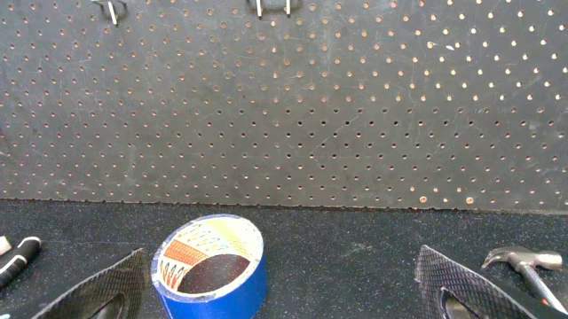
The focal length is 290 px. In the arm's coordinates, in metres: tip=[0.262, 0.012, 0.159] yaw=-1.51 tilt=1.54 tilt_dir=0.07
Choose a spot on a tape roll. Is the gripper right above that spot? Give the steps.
Tape roll: pixel (208, 270)
Where the gripper would land: below the image
Offset right in the image ≈ -0.082 m
Offset up in the image ≈ 0.120 m
Image right, in the arm's axes = (cos(yaw), sin(yaw)) = (cos(-1.51), sin(-1.51)) = (0.061, -0.998)
Image up, in the arm's axes = (-sin(yaw), cos(yaw)) = (0.998, 0.061)
Move = offset right · image right + offset up · image up = -0.082 · (0.061, -0.998) + 0.120 · (0.998, 0.061) = (0.115, 0.089) m
Target = tip + move = (0.262, 0.012) + (0.115, 0.089) = (0.377, 0.101) m
Length of the move = √(0.115² + 0.089²) = 0.145 m
Lined up (within 0.02 m)? 0.145 ≥ 0.02, so no
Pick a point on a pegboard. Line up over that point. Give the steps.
Pegboard: pixel (382, 103)
Where the gripper would land: below the image
Offset right in the image ≈ 0.098 m
Offset up in the image ≈ 0.226 m
Image right, in the arm's axes = (cos(yaw), sin(yaw)) = (cos(-1.51), sin(-1.51)) = (0.061, -0.998)
Image up, in the arm's axes = (-sin(yaw), cos(yaw)) = (0.998, 0.061)
Move = offset right · image right + offset up · image up = 0.098 · (0.061, -0.998) + 0.226 · (0.998, 0.061) = (0.232, -0.084) m
Target = tip + move = (0.262, 0.012) + (0.232, -0.084) = (0.494, -0.072) m
Length of the move = √(0.232² + (-0.084)²) = 0.247 m
Lined up before the move (within 0.02 m)? 0.247 ≥ 0.02, so no
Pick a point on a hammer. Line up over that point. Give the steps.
Hammer: pixel (524, 260)
Where the gripper would land: below the image
Offset right in the image ≈ 0.210 m
Offset up in the image ≈ 0.116 m
Image right, in the arm's axes = (cos(yaw), sin(yaw)) = (cos(-1.51), sin(-1.51)) = (0.061, -0.998)
Image up, in the arm's axes = (-sin(yaw), cos(yaw)) = (0.998, 0.061)
Move = offset right · image right + offset up · image up = 0.210 · (0.061, -0.998) + 0.116 · (0.998, 0.061) = (0.129, -0.203) m
Target = tip + move = (0.262, 0.012) + (0.129, -0.203) = (0.391, -0.191) m
Length of the move = √(0.129² + (-0.203)²) = 0.241 m
Lined up before the move (within 0.02 m)? 0.241 ≥ 0.02, so no
